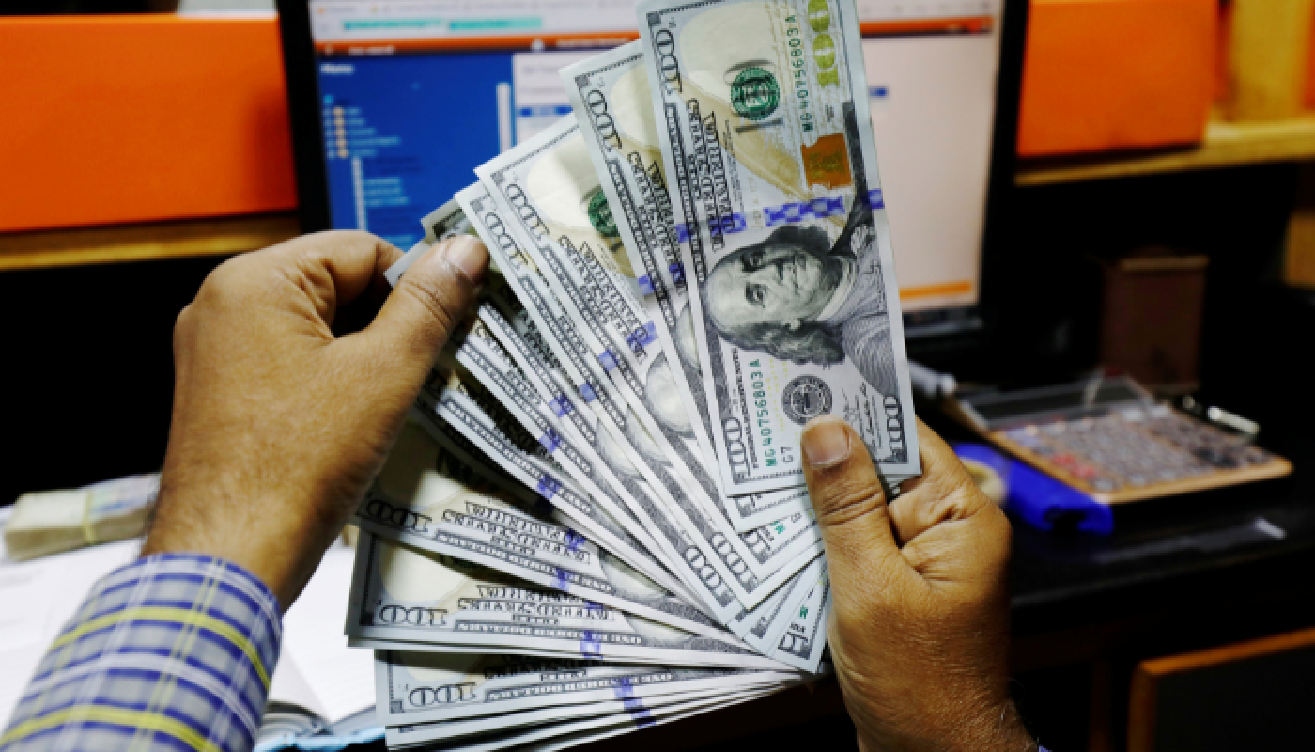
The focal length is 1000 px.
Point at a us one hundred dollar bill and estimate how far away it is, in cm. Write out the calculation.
Position in the image: (656, 241)
Edge pixels: (592, 57), (750, 527)
Size in the image = sqrt((750 - 592)**2 + (527 - 57)**2) = 496 px
Actual size ~ 15.3 cm
Distance = focal length * actual size / size in the image = 1000 * 15.3 / 496 = 30.8 cm
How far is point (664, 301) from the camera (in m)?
0.310
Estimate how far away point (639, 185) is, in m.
0.309
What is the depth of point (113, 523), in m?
0.438
